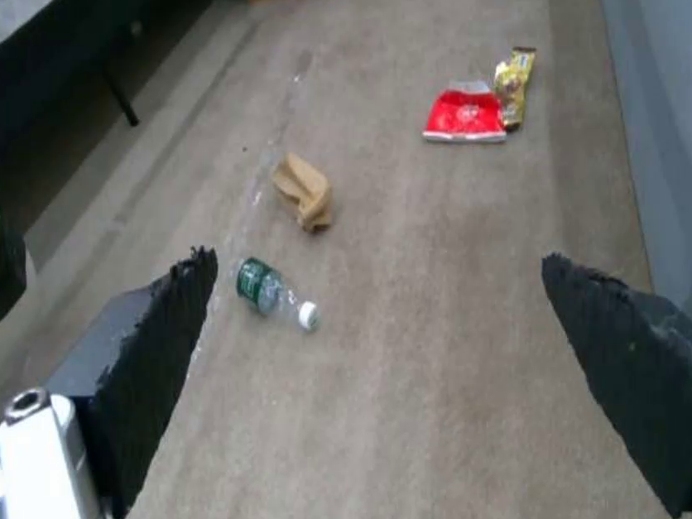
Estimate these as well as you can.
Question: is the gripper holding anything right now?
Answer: No, the jaws are open and nothing is between them.

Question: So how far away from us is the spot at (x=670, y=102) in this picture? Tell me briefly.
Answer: About 45.2 cm.

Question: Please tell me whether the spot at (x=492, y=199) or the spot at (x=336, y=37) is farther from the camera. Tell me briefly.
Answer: The more distant is the spot at (x=336, y=37).

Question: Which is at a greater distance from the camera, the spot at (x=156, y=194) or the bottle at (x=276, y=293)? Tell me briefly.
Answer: Farther: the spot at (x=156, y=194)

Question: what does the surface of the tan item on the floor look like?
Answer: crumpled and creased

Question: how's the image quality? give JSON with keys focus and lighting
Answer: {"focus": "slightly soft", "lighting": "diffuse"}

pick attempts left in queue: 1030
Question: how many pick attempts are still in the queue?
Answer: There are 1030 pick attempts left in the queue.

